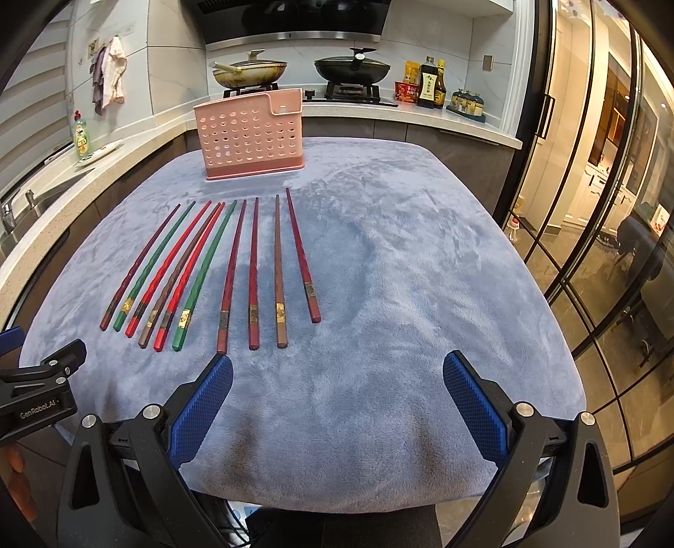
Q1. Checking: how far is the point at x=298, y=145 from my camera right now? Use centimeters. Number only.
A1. 40.5

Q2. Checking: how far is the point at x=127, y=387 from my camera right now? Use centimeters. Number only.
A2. 15.0

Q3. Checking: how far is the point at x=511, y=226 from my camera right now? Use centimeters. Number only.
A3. 113.9

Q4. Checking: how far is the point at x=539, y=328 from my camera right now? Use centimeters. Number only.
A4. 20.1

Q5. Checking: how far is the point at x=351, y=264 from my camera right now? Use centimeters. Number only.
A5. 25.4

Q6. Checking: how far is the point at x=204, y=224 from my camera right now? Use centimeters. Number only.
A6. 30.1

